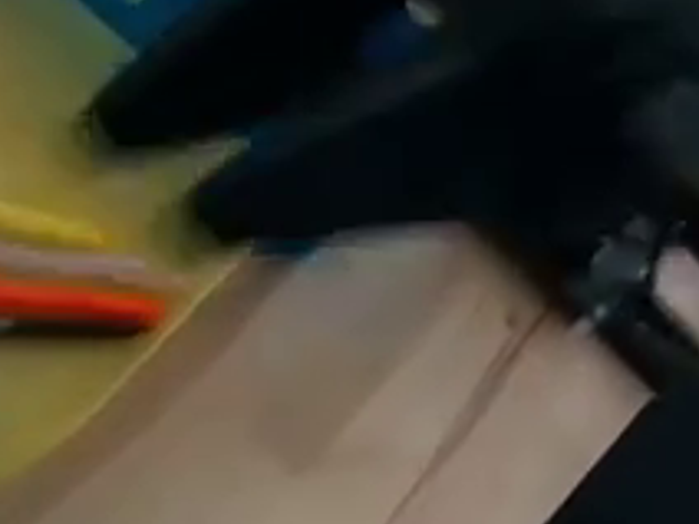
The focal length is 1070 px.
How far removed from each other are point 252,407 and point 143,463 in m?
0.066

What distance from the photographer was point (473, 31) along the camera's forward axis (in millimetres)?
199

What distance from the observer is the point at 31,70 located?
58.9 cm

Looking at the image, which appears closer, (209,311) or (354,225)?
(354,225)

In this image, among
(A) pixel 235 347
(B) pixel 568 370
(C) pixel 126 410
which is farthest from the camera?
(B) pixel 568 370

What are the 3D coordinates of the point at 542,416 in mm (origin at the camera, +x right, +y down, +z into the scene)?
(119, 97, 660)

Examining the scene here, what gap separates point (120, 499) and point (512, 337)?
29.0cm

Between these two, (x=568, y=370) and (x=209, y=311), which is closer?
(x=209, y=311)

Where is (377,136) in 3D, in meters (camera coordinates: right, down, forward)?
(0.006, -0.023, 0.197)

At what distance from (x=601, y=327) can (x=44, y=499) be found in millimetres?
406

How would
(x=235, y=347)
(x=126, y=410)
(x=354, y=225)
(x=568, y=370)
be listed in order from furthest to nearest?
(x=568, y=370) → (x=235, y=347) → (x=126, y=410) → (x=354, y=225)

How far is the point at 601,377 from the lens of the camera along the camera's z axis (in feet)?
2.360

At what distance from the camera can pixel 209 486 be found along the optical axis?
505 mm

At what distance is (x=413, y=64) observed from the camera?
0.656 feet

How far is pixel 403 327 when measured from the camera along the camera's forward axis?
0.637m

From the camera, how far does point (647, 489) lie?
0.075m

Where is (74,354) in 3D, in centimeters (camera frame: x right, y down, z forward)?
(-11.4, 4.0, 50.9)

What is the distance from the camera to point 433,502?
1.872 ft

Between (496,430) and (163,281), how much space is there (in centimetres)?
20.7

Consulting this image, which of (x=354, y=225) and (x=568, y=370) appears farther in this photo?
(x=568, y=370)

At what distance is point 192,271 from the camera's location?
0.570 m

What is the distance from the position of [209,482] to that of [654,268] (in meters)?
0.404

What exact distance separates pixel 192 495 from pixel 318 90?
0.294 m
